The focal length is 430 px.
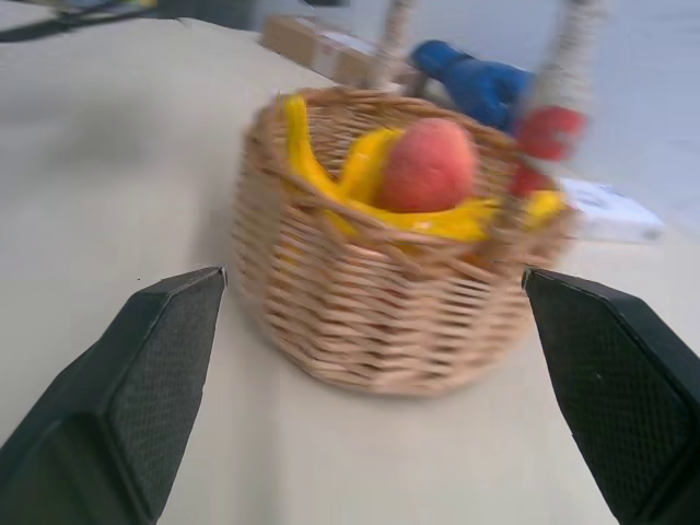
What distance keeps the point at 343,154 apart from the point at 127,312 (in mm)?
303

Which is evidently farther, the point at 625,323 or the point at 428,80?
the point at 428,80

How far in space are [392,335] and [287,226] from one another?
71mm

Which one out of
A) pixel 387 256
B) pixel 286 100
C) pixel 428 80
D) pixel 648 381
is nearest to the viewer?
pixel 648 381

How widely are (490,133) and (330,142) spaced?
12.2 cm

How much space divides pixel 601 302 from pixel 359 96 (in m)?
0.30

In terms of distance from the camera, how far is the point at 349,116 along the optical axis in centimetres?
34.3

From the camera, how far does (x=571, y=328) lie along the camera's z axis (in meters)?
0.08

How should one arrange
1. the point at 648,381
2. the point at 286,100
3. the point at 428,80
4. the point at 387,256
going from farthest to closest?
the point at 428,80, the point at 286,100, the point at 387,256, the point at 648,381

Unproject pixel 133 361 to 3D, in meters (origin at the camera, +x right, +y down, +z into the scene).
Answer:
(-0.029, 0.014, 0.060)

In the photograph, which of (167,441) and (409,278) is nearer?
(167,441)

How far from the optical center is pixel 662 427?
59 mm

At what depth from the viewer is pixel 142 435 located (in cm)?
6.1

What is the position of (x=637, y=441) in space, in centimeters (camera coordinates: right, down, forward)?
(4.3, 2.7, 6.3)

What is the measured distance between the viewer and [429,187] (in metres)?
0.28

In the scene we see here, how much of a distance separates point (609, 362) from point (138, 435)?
7.3 cm

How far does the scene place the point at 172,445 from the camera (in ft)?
0.23

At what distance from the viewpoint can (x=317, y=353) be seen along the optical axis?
0.22 meters

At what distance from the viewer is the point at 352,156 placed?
12.20 inches

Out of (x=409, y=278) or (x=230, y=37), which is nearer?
(x=409, y=278)

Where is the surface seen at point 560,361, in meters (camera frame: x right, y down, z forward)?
(0.043, 0.020, 0.085)

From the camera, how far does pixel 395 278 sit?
0.19 meters

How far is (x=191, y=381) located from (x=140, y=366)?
21 mm
